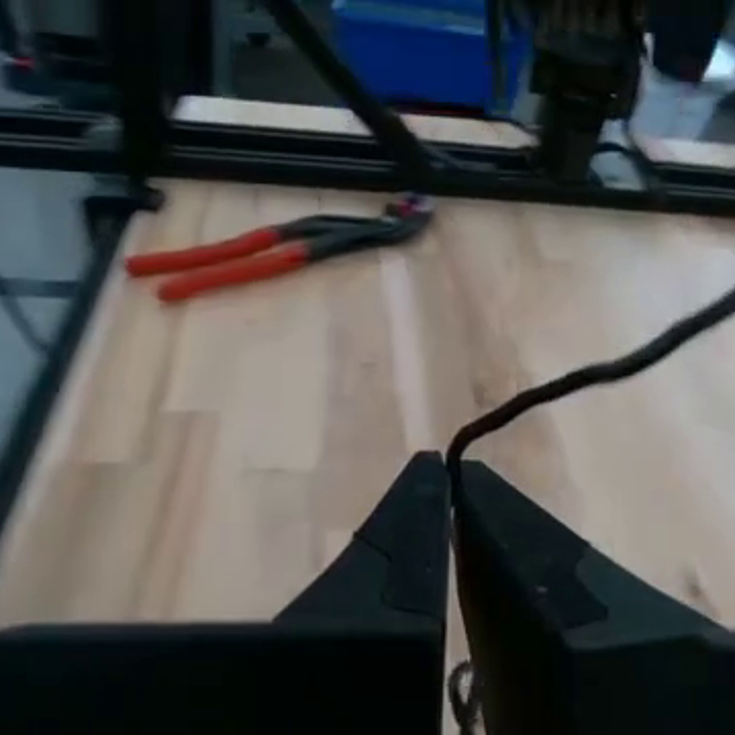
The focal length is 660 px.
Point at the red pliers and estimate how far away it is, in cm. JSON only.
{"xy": [225, 264], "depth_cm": 44.6}
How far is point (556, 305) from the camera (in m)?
0.473
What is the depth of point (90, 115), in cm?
56.2
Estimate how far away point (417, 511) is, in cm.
8.2
